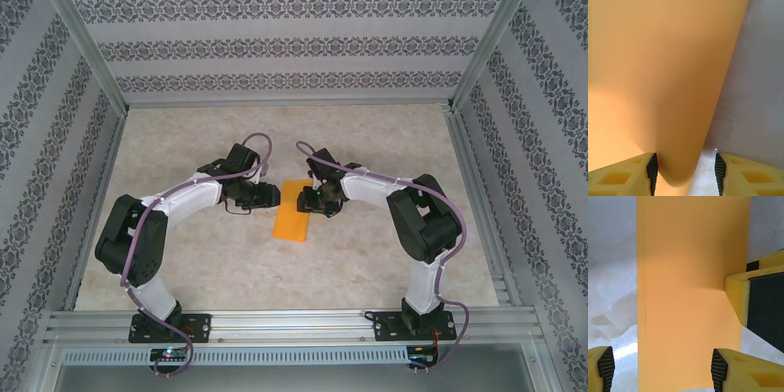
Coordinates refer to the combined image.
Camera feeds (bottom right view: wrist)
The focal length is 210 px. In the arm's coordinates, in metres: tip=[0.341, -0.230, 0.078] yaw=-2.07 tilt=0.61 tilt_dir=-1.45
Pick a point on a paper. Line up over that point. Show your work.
Paper: at (691, 258)
Going straight down, the gripper lands at: (618, 319)
Gap right in the picture ≈ 0.062 m
Gap up in the picture ≈ 0.044 m
Picture right, in the arm's axes = (cos(yaw), sin(yaw)) = (cos(-2.07), sin(-2.07)) = (-0.479, -0.878)
Picture up, in the arm's axes = (-sin(yaw), cos(yaw)) = (0.878, -0.479)
Move = gap right × picture right + gap up × picture up = 0.062 × (-0.479, -0.878) + 0.044 × (0.878, -0.479) = (0.009, -0.076) m
Target = tip + move = (0.341, -0.230) + (0.009, -0.076) = (0.350, -0.306) m
Length of the move = √(0.009² + (-0.076)²) = 0.077 m
Already lined up (within 0.02 m)? 0.077 ≥ 0.02, so no
